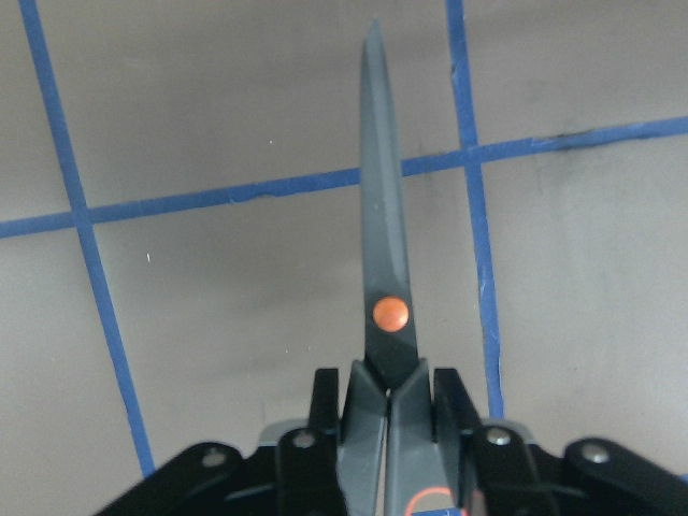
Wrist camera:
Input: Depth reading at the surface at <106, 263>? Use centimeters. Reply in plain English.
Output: 31.3 centimetres, roughly.
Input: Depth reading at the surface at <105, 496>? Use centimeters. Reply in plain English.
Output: 33.9 centimetres, roughly.
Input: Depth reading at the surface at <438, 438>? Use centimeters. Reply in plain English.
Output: 15.1 centimetres, roughly.
